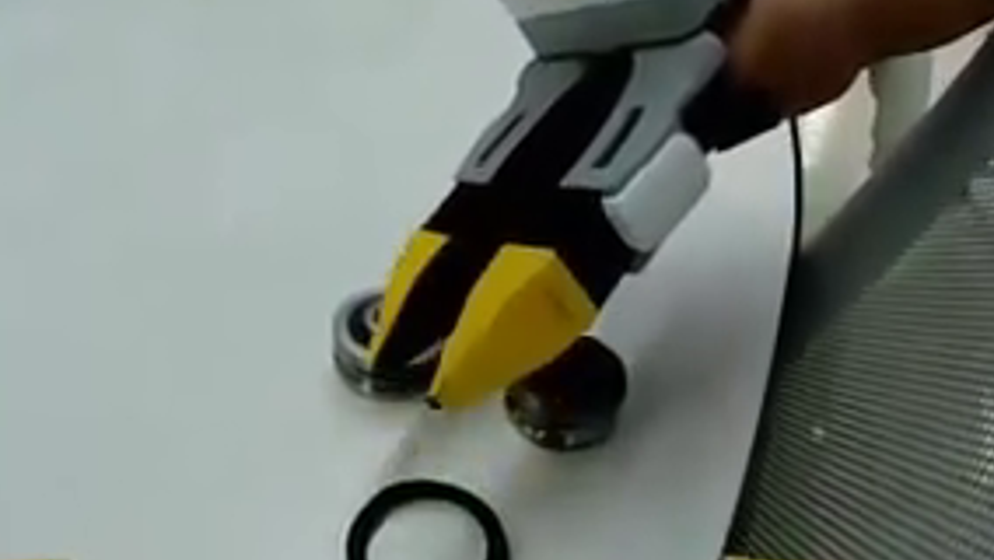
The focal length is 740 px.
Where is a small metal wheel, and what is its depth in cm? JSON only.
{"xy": [568, 400], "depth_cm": 23.7}
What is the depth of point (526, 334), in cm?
20.4
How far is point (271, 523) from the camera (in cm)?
21.2
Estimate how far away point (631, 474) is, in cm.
23.3
